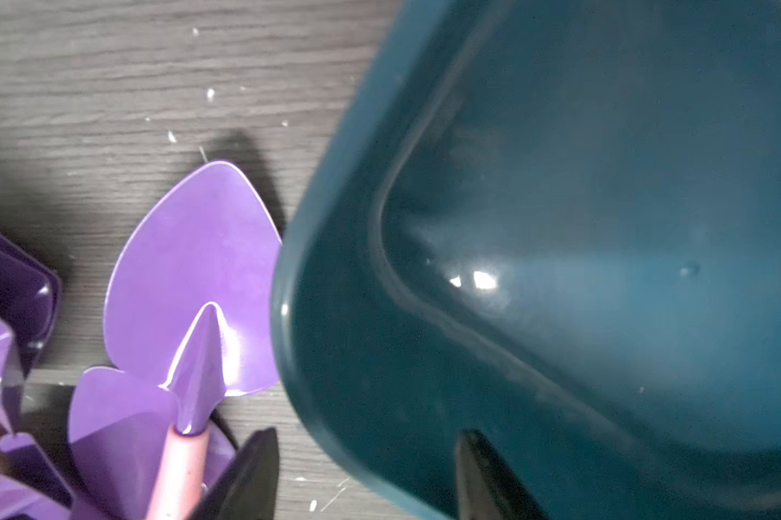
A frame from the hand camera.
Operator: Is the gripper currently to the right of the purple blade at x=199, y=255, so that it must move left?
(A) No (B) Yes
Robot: B
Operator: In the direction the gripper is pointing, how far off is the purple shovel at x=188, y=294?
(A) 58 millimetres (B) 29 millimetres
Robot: A
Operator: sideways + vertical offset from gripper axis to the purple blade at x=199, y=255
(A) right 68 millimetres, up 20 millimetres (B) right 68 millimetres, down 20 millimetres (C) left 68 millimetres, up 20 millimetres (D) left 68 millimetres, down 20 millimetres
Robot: C
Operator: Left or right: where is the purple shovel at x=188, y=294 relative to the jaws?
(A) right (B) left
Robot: B
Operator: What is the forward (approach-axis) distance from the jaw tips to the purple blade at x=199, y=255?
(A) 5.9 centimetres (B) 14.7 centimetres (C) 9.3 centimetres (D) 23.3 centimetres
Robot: A
